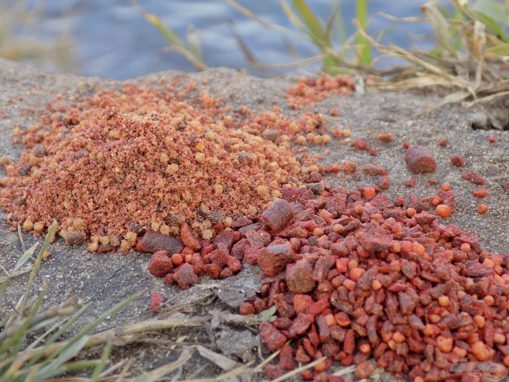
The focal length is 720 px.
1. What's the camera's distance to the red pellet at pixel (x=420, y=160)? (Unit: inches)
Around 14.5 inches.
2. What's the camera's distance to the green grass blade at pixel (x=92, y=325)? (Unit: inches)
Around 10.3 inches.
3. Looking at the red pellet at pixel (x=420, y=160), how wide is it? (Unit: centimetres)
It's about 1.4 centimetres across.
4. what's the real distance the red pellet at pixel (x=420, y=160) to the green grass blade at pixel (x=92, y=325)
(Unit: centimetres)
It's about 19.0 centimetres.
